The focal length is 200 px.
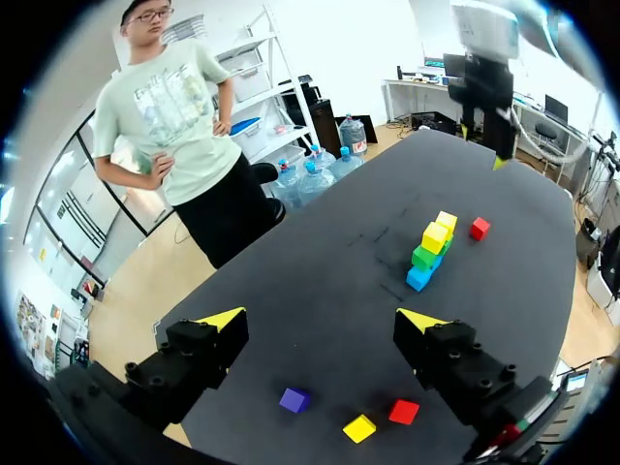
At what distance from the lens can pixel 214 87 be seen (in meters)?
1.206

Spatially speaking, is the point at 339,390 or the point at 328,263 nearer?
the point at 339,390

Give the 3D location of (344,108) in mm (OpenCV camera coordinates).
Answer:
(293, -1523, 2081)

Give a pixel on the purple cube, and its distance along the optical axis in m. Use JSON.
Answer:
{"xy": [293, 399], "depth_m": 0.210}

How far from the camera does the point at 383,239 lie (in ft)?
1.269

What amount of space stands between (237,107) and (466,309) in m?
1.538

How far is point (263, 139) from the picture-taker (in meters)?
1.356

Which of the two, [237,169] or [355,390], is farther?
[237,169]

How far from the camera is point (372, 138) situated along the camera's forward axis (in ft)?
6.832

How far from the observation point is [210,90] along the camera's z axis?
1204 millimetres

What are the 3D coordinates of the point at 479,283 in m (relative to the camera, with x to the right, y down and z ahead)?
(0.274, 0.080, 0.266)

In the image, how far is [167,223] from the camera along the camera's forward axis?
2.461 meters

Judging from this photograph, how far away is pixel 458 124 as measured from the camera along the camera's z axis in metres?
2.115

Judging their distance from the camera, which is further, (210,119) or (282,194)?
(282,194)

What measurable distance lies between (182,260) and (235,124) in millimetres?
1413

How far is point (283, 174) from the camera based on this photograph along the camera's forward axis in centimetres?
142.2

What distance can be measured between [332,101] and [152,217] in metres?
3.246

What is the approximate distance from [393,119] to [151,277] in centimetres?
379.1
